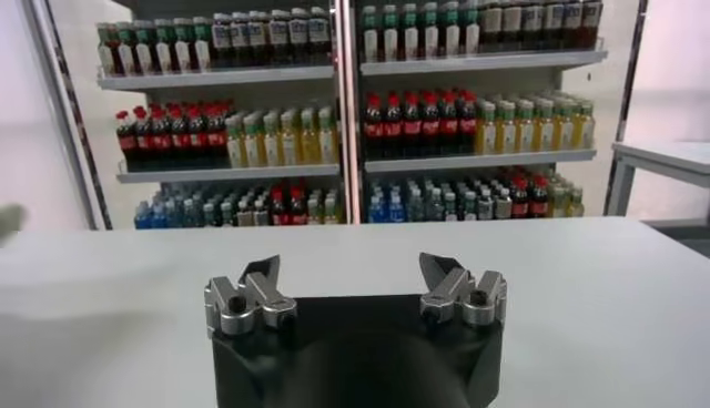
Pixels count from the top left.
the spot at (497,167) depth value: 65.7 in
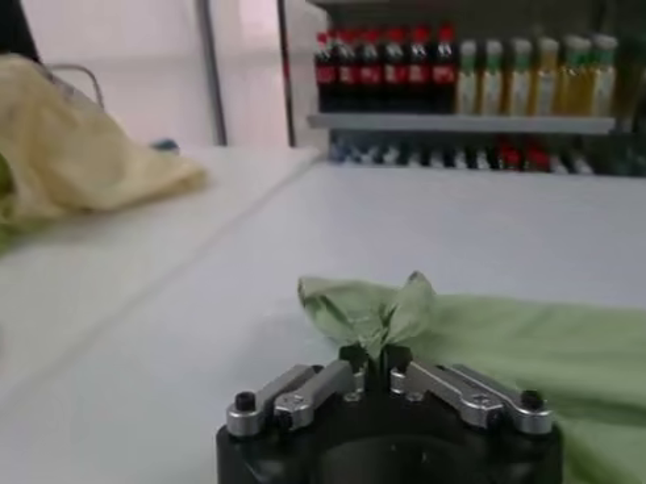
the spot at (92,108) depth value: 20.4 in
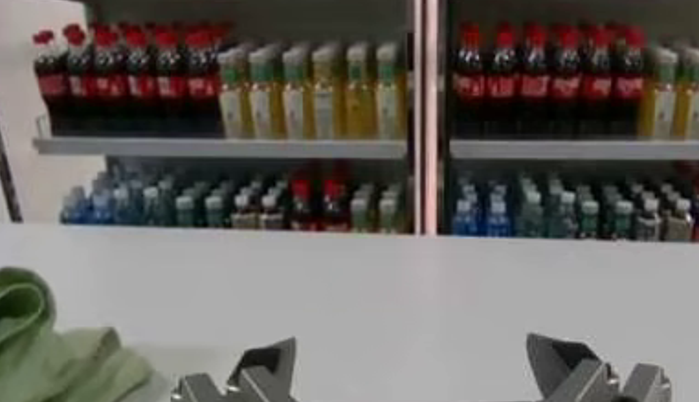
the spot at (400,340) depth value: 16.5 in
